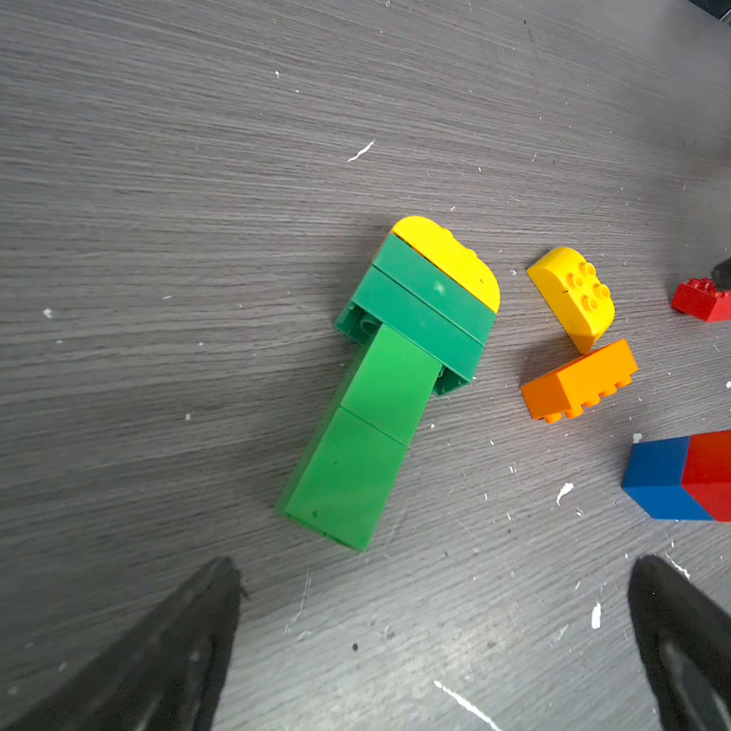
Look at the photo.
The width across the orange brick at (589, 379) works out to 25 millimeters.
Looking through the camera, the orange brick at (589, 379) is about 217 millimeters away.
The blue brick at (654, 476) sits 237 millimeters from the camera.
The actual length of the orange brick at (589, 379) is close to 68 millimeters.
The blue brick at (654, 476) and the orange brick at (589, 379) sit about 73 millimeters from each other.
